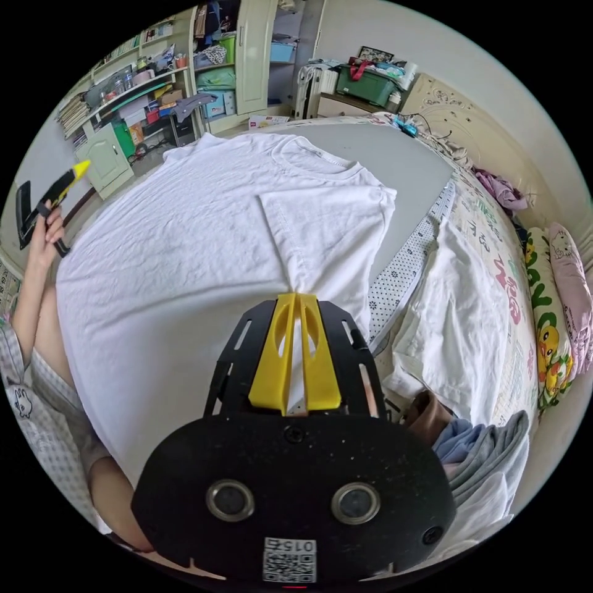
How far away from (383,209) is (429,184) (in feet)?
1.12

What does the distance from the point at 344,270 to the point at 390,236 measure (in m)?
0.12

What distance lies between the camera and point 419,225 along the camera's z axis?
282 mm

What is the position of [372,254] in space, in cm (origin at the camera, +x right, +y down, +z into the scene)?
(10.6, -6.7, 22.8)

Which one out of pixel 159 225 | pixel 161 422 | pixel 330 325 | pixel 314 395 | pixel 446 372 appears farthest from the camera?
pixel 159 225

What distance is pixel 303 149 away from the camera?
0.32m

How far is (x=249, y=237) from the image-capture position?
21.8cm

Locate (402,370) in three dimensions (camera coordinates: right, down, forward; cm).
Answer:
(11.8, 7.7, 16.7)

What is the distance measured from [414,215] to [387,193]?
0.276ft

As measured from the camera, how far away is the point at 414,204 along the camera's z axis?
30.4 centimetres

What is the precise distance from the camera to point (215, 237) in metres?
0.21

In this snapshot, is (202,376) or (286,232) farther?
(286,232)

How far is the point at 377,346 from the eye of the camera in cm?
19.8

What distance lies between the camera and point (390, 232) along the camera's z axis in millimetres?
257

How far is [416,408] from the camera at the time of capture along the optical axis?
15.9 cm

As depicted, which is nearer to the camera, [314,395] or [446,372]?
[314,395]

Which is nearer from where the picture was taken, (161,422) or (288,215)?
(161,422)

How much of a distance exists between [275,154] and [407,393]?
49.0cm

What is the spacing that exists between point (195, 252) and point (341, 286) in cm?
19.4

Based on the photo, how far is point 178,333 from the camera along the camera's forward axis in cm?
17.0

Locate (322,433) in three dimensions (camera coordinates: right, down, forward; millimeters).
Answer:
(8, 40, 44)

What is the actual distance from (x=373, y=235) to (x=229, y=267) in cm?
21.2

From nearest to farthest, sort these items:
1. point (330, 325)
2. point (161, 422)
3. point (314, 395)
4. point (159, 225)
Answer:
1. point (314, 395)
2. point (330, 325)
3. point (161, 422)
4. point (159, 225)
